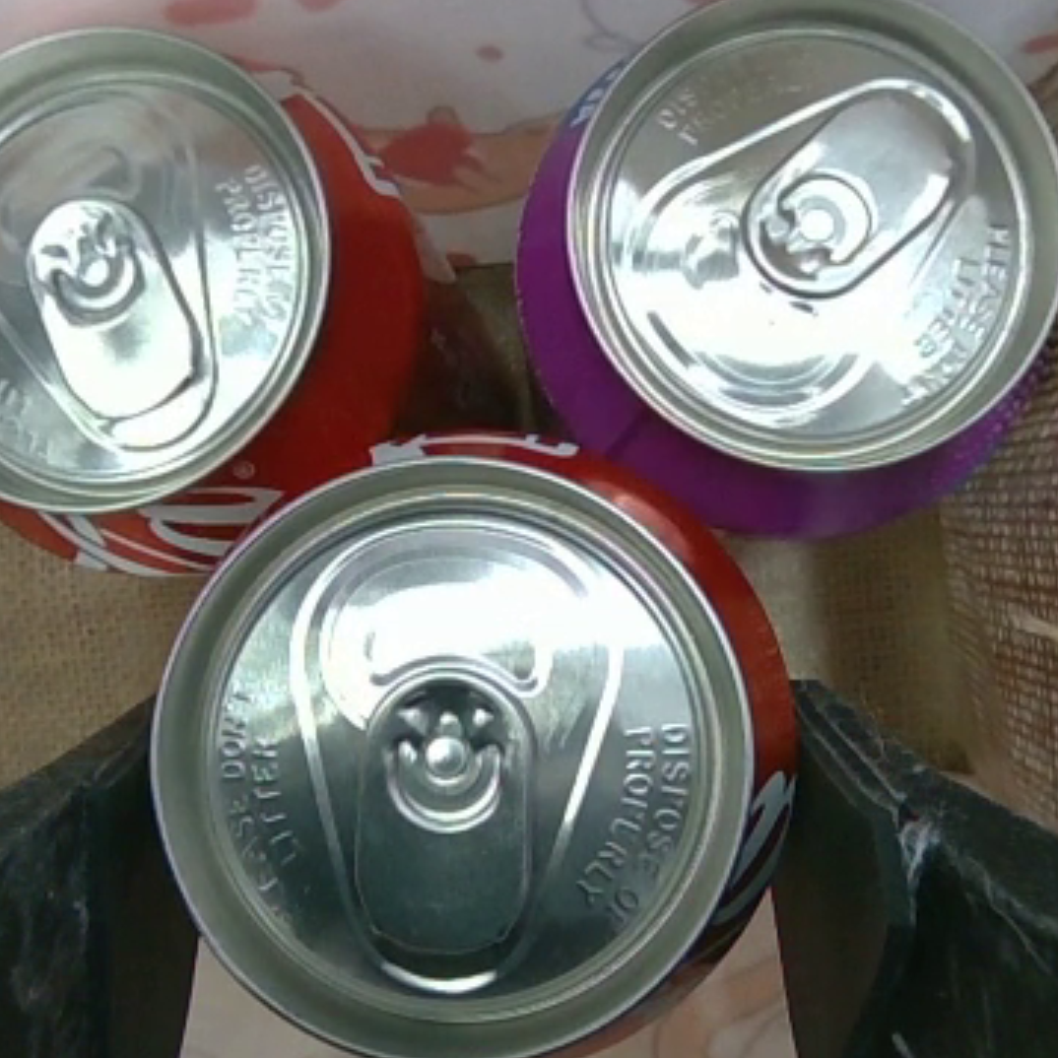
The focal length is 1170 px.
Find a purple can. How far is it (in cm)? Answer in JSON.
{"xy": [799, 226], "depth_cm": 12.4}
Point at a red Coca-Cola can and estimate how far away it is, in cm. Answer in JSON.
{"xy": [143, 267], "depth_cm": 12.6}
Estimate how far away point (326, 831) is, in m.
0.103
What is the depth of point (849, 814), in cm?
10.2
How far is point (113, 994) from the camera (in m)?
0.102
